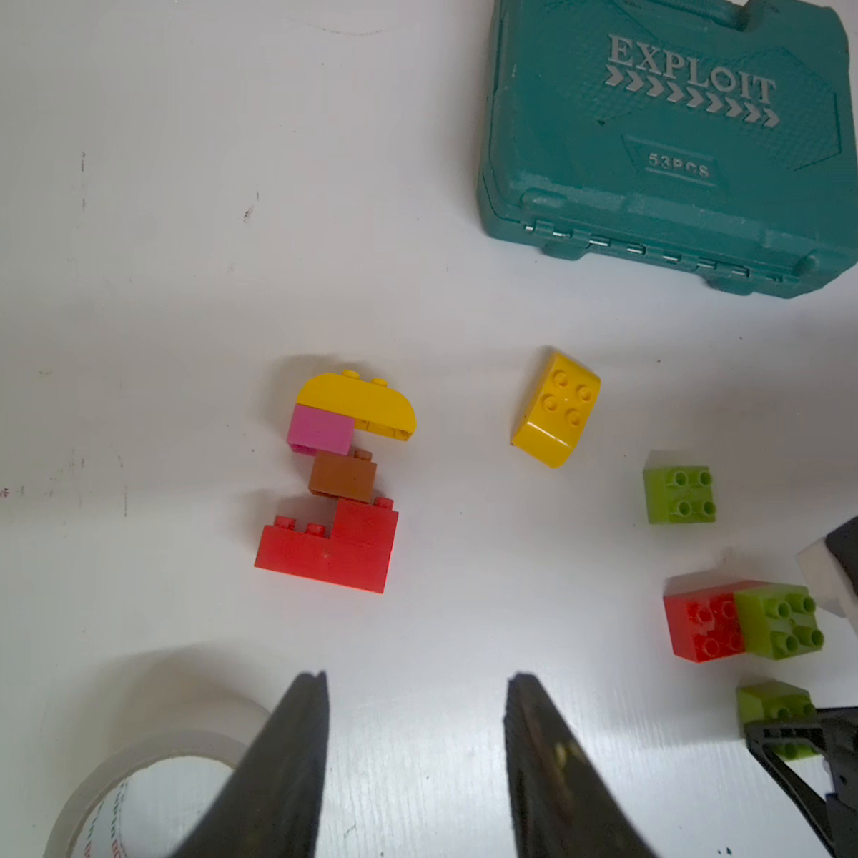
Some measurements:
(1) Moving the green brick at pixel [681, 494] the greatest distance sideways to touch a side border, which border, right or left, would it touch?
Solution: left
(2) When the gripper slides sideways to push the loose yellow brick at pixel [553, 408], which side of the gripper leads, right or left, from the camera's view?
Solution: right
